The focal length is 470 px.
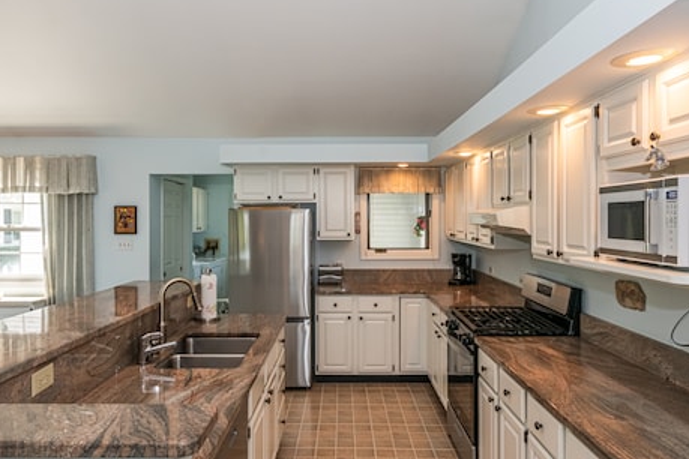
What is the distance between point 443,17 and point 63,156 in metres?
3.89

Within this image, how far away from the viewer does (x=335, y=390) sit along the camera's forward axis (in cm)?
420

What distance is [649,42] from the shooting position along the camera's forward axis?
147 cm

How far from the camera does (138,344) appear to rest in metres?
2.28

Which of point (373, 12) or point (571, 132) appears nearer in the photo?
point (571, 132)

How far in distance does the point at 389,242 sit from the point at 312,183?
1092mm

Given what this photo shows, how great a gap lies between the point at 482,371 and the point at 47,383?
6.60 ft

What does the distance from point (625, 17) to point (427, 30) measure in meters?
2.22

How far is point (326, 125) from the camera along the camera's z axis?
4617 mm

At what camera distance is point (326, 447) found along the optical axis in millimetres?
3135

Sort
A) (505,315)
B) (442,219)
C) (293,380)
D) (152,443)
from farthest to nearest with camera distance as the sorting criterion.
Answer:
(442,219), (293,380), (505,315), (152,443)

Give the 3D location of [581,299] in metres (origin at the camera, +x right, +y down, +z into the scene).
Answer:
(1.35, 0.40, 2.69)

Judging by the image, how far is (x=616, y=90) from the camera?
1.90 meters

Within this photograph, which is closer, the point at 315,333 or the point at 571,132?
the point at 571,132

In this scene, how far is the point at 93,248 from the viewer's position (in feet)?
15.9

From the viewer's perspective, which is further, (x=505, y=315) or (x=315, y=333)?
(x=315, y=333)

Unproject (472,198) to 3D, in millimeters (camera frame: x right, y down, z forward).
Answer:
(1066, -258, 3939)

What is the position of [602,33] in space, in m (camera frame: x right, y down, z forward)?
(0.83, -0.63, 1.53)

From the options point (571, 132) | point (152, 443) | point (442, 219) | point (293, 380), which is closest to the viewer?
point (152, 443)

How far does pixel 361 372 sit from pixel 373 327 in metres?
0.43

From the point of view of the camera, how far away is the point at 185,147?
16.0 ft

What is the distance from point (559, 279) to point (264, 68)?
2.69 metres

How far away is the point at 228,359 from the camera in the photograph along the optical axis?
2.46m
